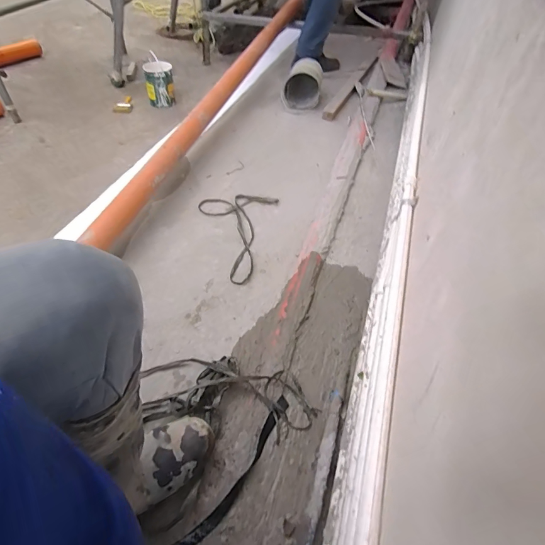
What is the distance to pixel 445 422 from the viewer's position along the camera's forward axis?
1.271 ft

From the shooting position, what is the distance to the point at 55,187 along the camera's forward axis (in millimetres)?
1613

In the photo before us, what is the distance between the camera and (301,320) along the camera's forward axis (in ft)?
3.03

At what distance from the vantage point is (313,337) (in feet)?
2.98

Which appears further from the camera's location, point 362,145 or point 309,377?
point 362,145

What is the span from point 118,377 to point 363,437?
355mm

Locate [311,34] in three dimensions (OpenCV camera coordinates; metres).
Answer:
(0.217, -1.330, 1.930)

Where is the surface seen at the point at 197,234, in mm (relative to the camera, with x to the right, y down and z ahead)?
(-242, -127, 1130)

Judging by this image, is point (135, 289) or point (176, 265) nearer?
point (135, 289)

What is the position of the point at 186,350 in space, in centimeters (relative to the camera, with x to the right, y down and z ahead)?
(-21.2, 18.8, 87.0)

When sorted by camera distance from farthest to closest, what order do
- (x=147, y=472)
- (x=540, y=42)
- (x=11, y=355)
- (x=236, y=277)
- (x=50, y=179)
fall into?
(x=50, y=179) > (x=236, y=277) > (x=147, y=472) > (x=540, y=42) > (x=11, y=355)

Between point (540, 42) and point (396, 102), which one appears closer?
point (540, 42)

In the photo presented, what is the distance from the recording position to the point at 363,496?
469 mm

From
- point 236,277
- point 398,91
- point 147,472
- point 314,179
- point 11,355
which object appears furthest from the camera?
point 398,91

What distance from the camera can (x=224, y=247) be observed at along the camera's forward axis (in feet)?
3.58

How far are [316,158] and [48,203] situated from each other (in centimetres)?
123.7

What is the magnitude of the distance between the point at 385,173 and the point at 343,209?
12.35 inches

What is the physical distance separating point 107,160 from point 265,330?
56.68 inches

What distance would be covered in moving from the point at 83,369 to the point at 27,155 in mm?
1915

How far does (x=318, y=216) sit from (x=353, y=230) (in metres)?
0.12

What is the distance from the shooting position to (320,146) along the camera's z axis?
1487 millimetres

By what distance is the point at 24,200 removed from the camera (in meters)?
1.53

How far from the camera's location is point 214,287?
1.00 meters
